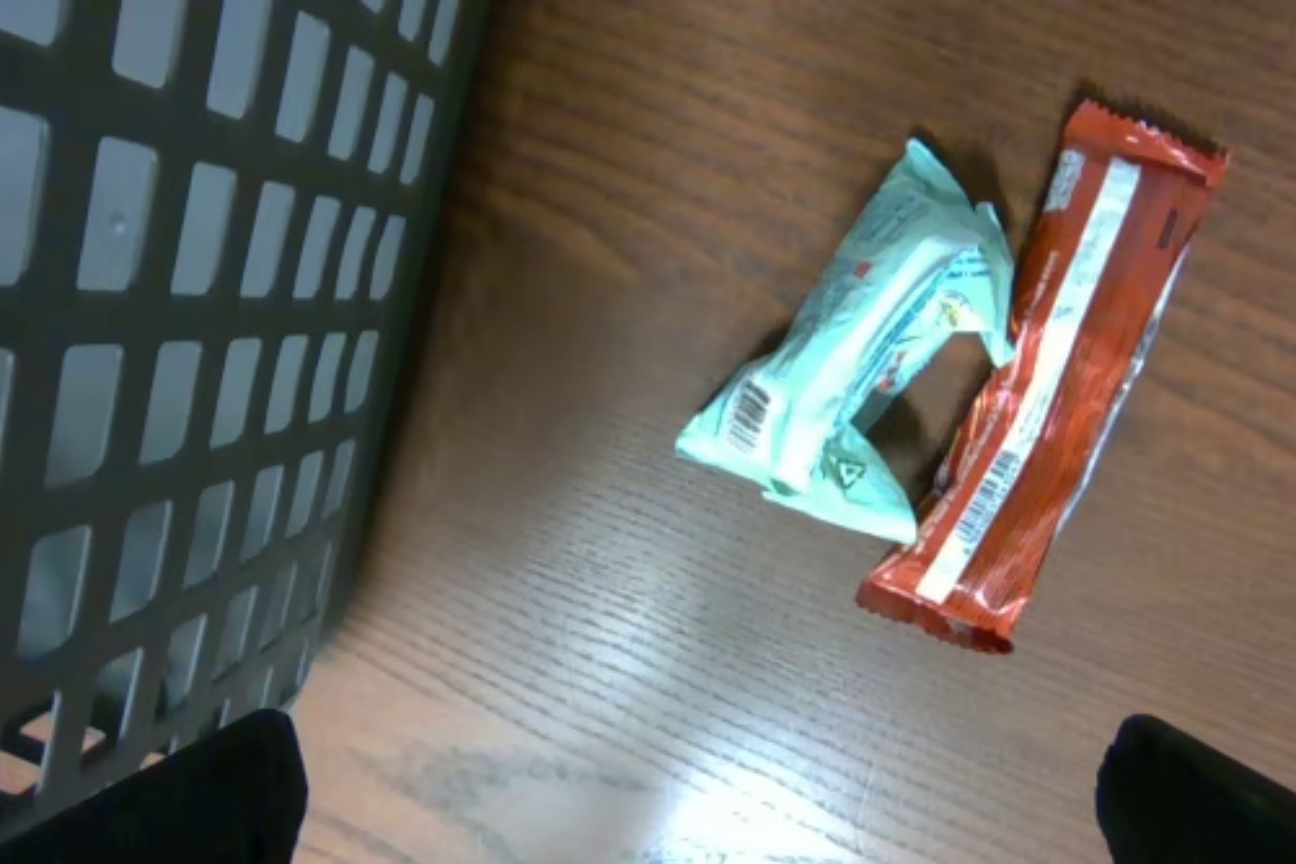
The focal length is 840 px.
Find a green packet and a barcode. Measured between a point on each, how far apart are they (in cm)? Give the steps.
Green packet: pixel (914, 280), depth ≈ 23.9 cm
Barcode: pixel (748, 404), depth ≈ 26.2 cm
Difference across the image ≈ 5.7 cm
Depth difference = 26.2 − 23.9 = 2.3 cm
Distance = √(difference across the image² + depth difference²) = √(5.7² + 2.3²) = 6.1 cm
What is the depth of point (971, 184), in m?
0.28
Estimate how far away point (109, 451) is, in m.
0.16
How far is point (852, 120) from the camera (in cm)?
27.9
